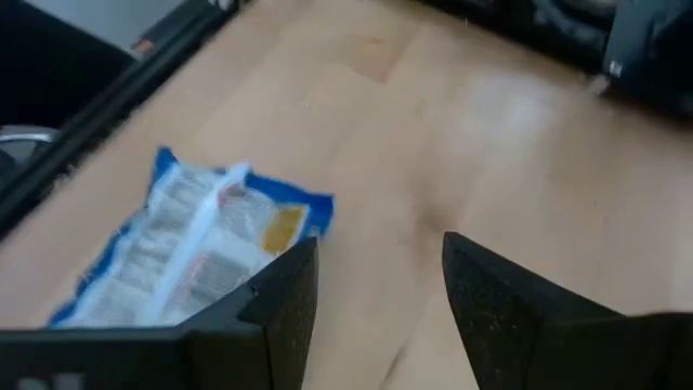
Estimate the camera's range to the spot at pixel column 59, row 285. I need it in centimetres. 19.4 cm.
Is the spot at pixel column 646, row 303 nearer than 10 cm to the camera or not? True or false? False
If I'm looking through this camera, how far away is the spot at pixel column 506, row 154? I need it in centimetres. The depth is 25.6 cm.
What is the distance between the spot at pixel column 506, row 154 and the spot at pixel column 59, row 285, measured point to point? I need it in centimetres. Roughly 29.6 cm.
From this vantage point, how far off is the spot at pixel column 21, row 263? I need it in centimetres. 19.7 cm, roughly.
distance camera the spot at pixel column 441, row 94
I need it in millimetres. It's 274 mm away.
